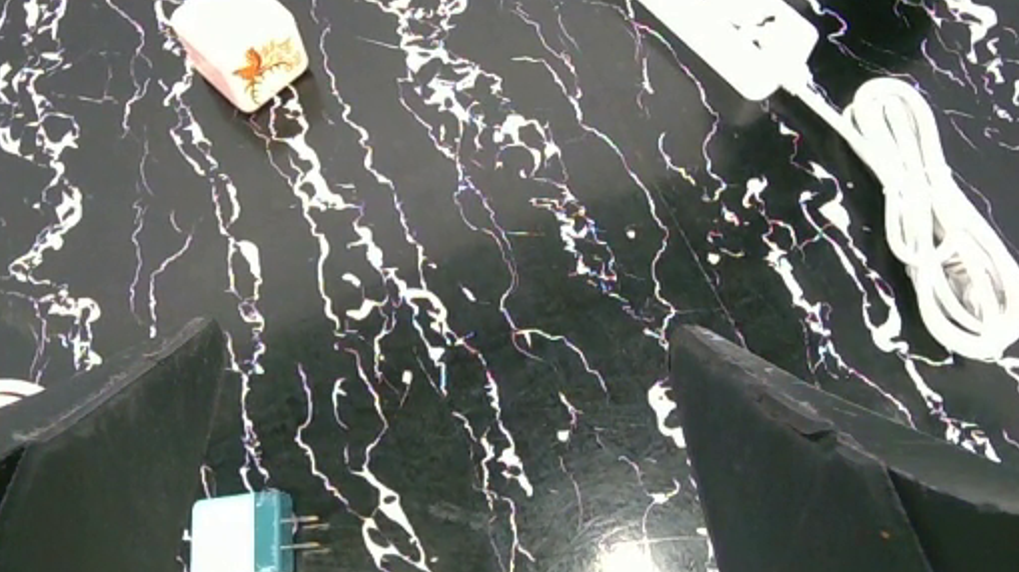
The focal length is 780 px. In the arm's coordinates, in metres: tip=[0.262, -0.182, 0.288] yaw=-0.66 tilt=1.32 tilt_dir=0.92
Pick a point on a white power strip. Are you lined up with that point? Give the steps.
White power strip: pixel (977, 297)
Going straight down, the gripper lands at: (477, 526)
Offset right in the picture ≈ 0.257 m
Offset up in the picture ≈ 0.106 m
Picture right, in the arm's axes = (cos(yaw), sin(yaw)) = (cos(-0.66), sin(-0.66)) = (0.790, -0.613)
Picture up, in the arm's axes = (-sin(yaw), cos(yaw)) = (0.613, 0.790)
Move = offset right · picture right + offset up · picture up = 0.257 · (0.790, -0.613) + 0.106 · (0.613, 0.790) = (0.268, -0.074) m
Target = tip + move = (0.262, -0.182) + (0.268, -0.074) = (0.530, -0.256) m
Distance to move = √(0.268² + (-0.074)²) = 0.278 m
Lined up (within 0.02 m)? 0.278 ≥ 0.02, so no
